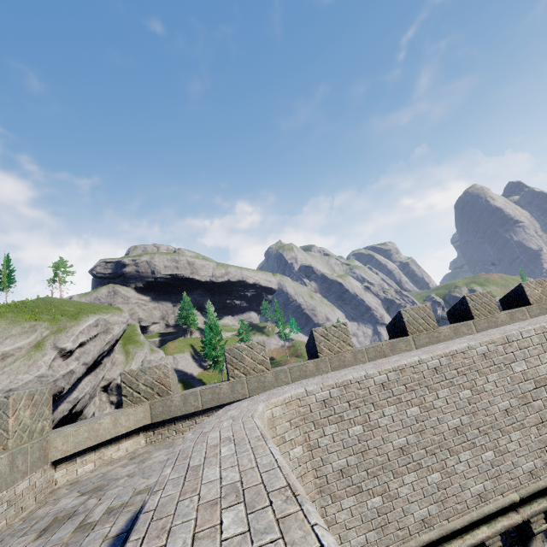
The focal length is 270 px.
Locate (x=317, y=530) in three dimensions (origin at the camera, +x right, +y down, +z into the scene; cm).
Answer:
(19, 111, 118)

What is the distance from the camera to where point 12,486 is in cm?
459

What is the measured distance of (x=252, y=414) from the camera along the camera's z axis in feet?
11.5

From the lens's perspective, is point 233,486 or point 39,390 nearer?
point 233,486

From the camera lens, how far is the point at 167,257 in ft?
262

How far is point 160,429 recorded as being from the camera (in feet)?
24.7

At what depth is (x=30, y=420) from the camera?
5617 millimetres

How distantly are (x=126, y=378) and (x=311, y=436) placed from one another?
6023 mm

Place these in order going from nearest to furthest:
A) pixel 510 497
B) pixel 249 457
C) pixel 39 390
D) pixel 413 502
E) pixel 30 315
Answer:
pixel 249 457 < pixel 413 502 < pixel 510 497 < pixel 39 390 < pixel 30 315

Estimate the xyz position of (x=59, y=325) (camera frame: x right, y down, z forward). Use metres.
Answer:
(-28.45, 6.87, 36.34)

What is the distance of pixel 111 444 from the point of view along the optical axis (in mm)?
6711

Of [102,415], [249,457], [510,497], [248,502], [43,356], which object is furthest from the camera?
[43,356]

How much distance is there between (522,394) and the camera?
5.25m

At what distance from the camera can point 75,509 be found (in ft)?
14.5

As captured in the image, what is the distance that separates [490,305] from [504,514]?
323 inches

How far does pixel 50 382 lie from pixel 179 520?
131 ft

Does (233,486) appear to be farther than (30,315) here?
No

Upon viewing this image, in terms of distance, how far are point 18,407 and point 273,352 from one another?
7635cm

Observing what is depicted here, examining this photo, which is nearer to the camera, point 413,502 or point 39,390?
point 413,502

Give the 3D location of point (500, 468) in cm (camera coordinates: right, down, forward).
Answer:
(395, 340, 476)

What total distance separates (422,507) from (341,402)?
199cm

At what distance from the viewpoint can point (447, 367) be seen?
5.12m

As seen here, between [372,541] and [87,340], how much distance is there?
42981 mm
